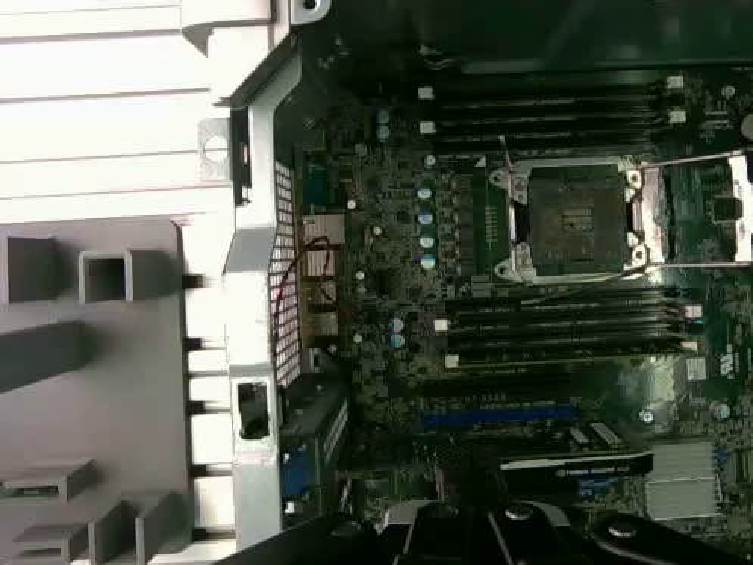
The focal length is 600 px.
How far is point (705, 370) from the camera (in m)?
0.364
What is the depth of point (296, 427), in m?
0.258
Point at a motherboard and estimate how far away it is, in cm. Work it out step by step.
Position in the image: (549, 273)
Edge pixels: (545, 84), (565, 507)
Size in the image = √((565 − 545)² + (507 − 84)²) = 423 px
True size ≈ 25.5 cm
Distance = focal length × true size / size in the image = 600 × 25.5 / 423 = 36.2 cm
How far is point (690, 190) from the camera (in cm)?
36.7
